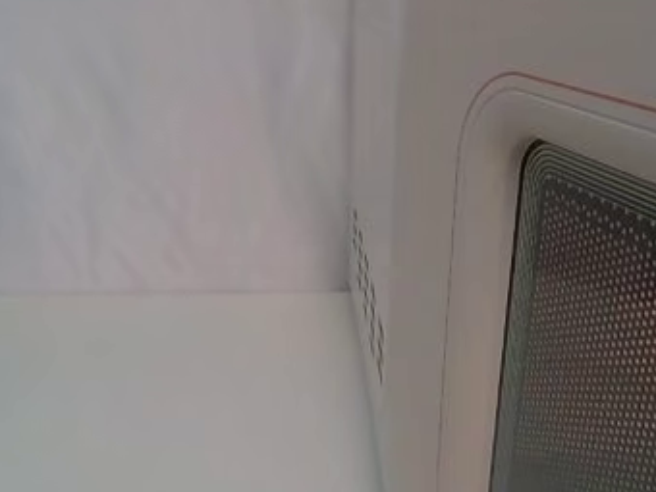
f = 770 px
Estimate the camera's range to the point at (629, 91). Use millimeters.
150 mm.
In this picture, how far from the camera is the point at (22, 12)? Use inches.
19.9 in.
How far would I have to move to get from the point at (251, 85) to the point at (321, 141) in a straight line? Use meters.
0.061 m.
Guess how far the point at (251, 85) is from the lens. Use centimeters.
53.0 cm.
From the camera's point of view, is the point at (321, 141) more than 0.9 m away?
No.
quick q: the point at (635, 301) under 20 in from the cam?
Yes.
